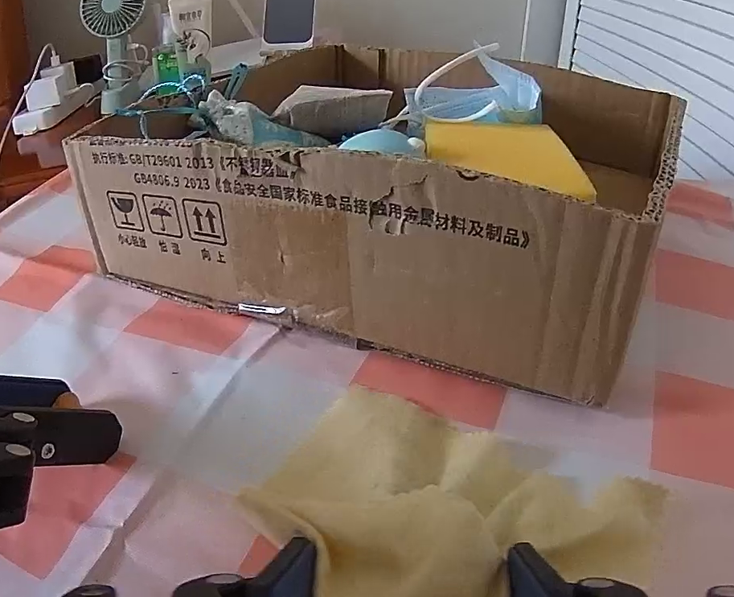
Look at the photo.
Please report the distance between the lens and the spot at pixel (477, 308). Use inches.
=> 7.8 inches
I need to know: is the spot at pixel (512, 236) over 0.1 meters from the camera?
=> yep
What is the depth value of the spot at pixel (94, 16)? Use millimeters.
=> 717 millimeters
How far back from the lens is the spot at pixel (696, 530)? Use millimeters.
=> 158 millimeters
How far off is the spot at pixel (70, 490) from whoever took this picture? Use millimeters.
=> 181 millimeters
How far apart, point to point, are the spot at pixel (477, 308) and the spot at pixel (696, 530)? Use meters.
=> 0.103 meters
